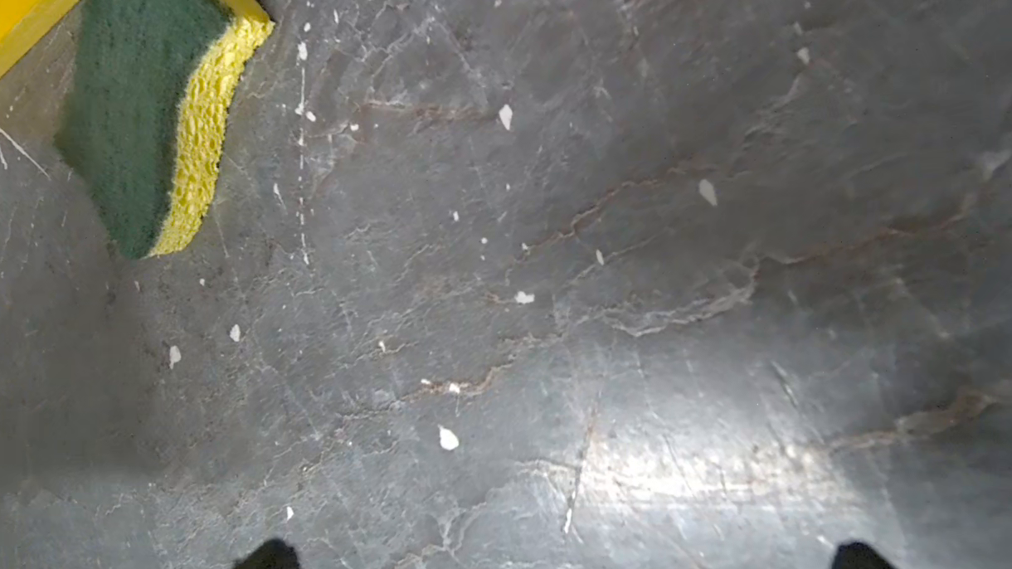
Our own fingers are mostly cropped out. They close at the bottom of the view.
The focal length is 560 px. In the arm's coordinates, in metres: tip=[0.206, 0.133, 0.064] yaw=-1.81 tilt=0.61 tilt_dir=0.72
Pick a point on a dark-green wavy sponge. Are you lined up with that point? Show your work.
Dark-green wavy sponge: pixel (141, 77)
Spot straight below the gripper: (668, 431)
Error right in the picture ≈ -0.186 m
Error up in the picture ≈ 0.093 m
Picture right, in the arm's axes = (cos(yaw), sin(yaw)) = (cos(-1.81), sin(-1.81)) = (-0.237, -0.972)
Picture up, in the arm's axes = (-sin(yaw), cos(yaw)) = (0.972, -0.237)
Move = error right × picture right + error up × picture up = -0.186 × (-0.237, -0.972) + 0.093 × (0.972, -0.237) = (0.134, 0.159) m
Goal = tip + move = (0.206, 0.133) + (0.134, 0.159) = (0.340, 0.292) m
Distance to move = √(0.134² + 0.159²) = 0.208 m
Lined up (within 0.02 m)? 0.208 ≥ 0.02, so no
